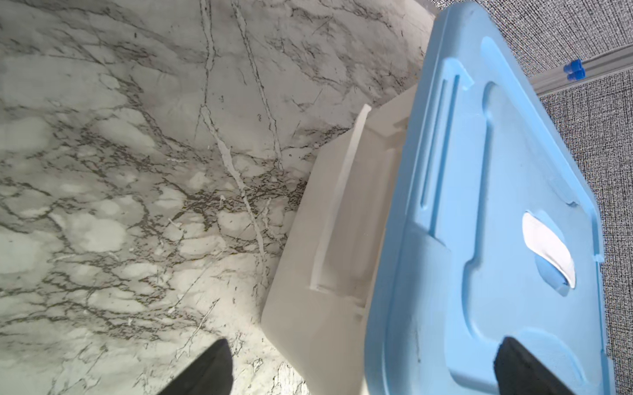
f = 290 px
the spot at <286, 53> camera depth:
30.5 centimeters
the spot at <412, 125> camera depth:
14.1 centimeters
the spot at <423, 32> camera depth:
43.1 centimeters
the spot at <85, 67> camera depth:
22.4 centimeters
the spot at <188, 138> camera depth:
25.3 centimeters
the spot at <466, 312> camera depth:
13.5 centimeters
